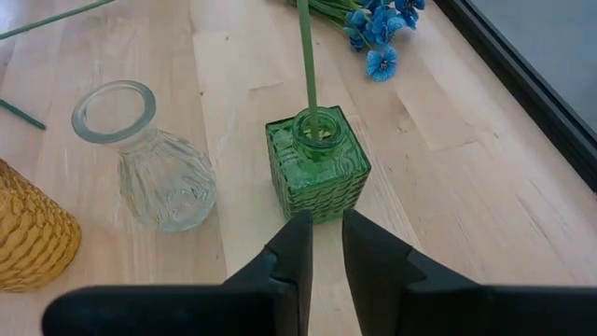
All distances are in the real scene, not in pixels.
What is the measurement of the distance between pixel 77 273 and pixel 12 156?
0.131m

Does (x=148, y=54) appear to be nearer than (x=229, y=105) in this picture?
No

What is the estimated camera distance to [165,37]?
13.12 inches

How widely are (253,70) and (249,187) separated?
0.134 m

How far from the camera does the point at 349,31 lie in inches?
12.71

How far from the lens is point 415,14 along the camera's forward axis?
1.062ft

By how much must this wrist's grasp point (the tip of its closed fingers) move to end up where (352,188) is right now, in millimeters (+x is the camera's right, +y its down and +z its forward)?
(22, -7, 78)

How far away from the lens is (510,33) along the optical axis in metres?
1.705

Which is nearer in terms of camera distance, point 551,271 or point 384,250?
point 384,250

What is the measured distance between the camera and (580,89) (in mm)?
1494

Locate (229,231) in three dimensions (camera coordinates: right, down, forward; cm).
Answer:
(-5.2, 4.6, 22.4)

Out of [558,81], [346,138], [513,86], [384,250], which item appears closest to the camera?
[384,250]

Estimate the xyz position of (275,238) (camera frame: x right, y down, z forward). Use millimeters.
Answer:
(-7, 18, 80)

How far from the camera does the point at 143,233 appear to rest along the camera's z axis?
0.222 metres

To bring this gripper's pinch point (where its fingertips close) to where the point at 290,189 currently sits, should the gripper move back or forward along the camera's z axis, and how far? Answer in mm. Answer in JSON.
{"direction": "forward", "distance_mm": 61}

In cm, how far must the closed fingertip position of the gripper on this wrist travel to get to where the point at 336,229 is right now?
12.1

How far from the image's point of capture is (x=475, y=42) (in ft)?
1.087

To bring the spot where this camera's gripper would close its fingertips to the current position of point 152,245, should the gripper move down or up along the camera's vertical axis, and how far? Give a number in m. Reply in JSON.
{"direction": "down", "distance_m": 0.036}

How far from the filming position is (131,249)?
0.708ft

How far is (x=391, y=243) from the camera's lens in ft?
0.255

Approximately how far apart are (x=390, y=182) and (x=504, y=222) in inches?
3.56

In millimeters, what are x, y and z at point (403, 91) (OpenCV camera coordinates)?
(103, -78, 299)

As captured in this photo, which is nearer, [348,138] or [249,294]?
[249,294]

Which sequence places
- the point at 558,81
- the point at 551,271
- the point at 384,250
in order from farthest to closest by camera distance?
the point at 558,81 → the point at 551,271 → the point at 384,250

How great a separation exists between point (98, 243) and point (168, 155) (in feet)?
0.350

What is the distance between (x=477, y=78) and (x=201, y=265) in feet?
1.034

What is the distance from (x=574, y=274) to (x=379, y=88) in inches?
8.38
